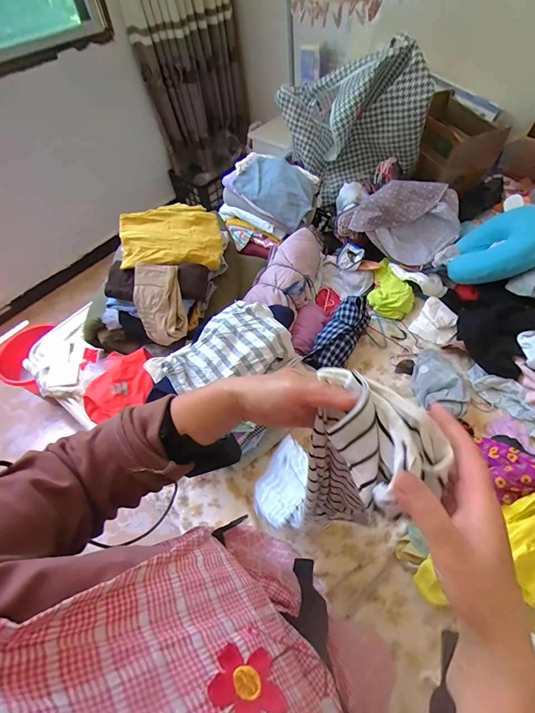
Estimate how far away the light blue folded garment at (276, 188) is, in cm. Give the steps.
Endpoints: (239, 162), (311, 210)
Real size ≈ 32.1 cm
Apparent size = √((311 − 239)² + (210 − 162)²) = 87 px
Focal length ≈ 330 px
Depth = focal length × real size ÷ apparent size = 330 × 32.1 ÷ 87 = 121.8 cm
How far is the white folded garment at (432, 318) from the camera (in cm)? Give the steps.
Endpoints: (419, 312), (455, 337)
Real size ≈ 14.4 cm
Apparent size = √((455 − 419)² + (337 − 312)²) = 44 px
Depth = focal length × real size ÷ apparent size = 330 × 14.4 ÷ 44 = 108.0 cm
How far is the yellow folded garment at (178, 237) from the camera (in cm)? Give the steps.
Endpoints: (118, 234), (222, 236)
Real size ≈ 30.6 cm
Apparent size = √((222 − 118)² + (236 − 234)²) = 104 px
Depth = focal length × real size ÷ apparent size = 330 × 30.6 ÷ 104 = 97.1 cm
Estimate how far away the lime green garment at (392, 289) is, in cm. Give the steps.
Endpoints: (373, 271), (410, 312)
Real size ≈ 19.2 cm
Apparent size = √((410 − 373)² + (312 − 271)²) = 55 px
Depth = focal length × real size ÷ apparent size = 330 × 19.2 ÷ 55 = 115.2 cm
